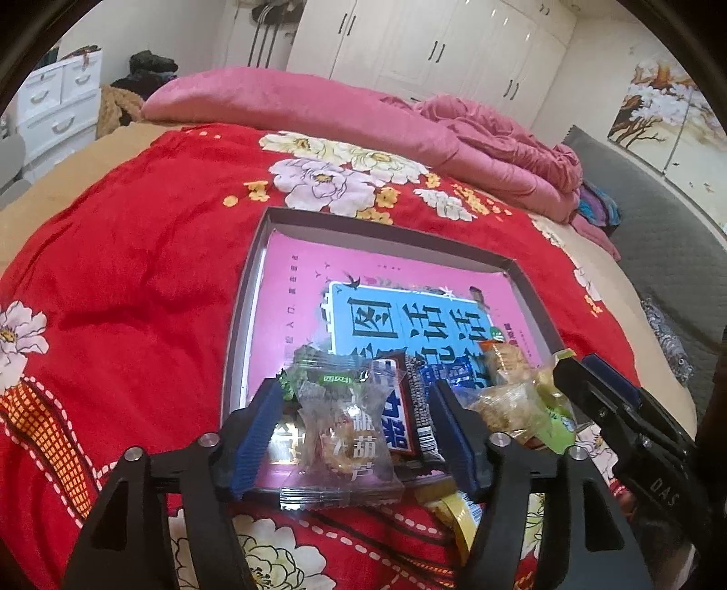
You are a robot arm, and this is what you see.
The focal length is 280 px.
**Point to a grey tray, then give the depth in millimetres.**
[386, 231], 278mm

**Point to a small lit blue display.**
no small lit blue display visible

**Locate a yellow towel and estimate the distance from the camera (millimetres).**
not in view

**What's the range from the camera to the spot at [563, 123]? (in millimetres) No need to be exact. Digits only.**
1604

